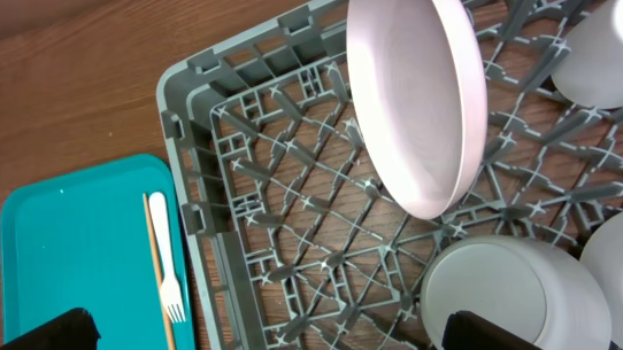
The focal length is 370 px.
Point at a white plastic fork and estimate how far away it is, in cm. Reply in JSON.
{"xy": [171, 297], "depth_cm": 43.7}
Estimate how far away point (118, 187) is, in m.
0.490
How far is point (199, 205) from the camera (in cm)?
35.7
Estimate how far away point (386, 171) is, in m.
0.331
